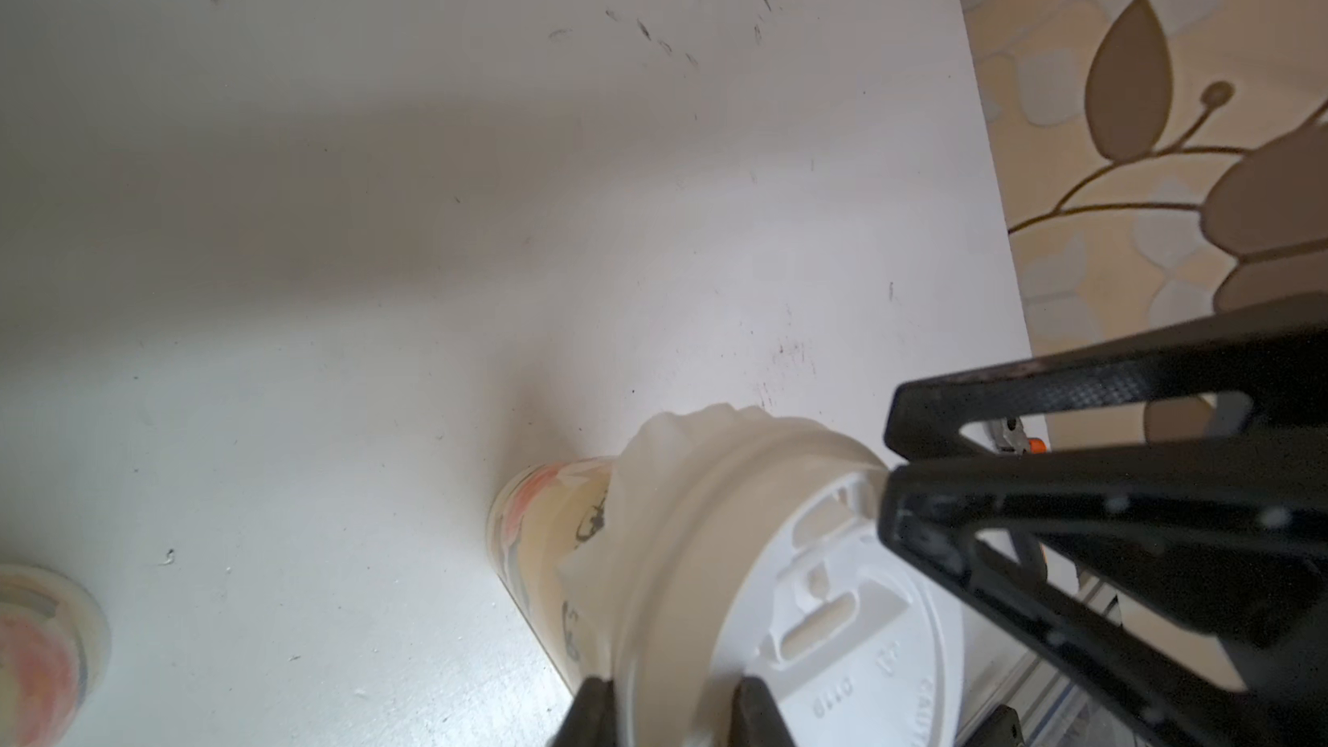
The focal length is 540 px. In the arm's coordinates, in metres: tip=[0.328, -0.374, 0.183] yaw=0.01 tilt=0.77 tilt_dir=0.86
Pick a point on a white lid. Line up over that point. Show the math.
White lid: at (774, 591)
Where the gripper would land: (674, 706)
Error right in the image: about 0.013 m
Error up in the image: about 0.019 m
Image right, in the arm's axes = (cos(yaw), sin(yaw)) = (cos(0.01), sin(0.01)) = (1.000, 0.010)
Image up, in the arm's axes = (-sin(yaw), cos(yaw)) = (-0.010, 1.000)
Move = error right * image right + error up * image up = 0.013 * (1.000, 0.010) + 0.019 * (-0.010, 1.000) = (0.013, 0.019) m
New position = tip + move = (0.328, -0.374) + (0.013, 0.019) = (0.341, -0.355) m
Length of the move = sqrt(0.013^2 + 0.019^2) = 0.023 m
Lined up before the move (within 0.02 m)? 0.023 >= 0.02, so no
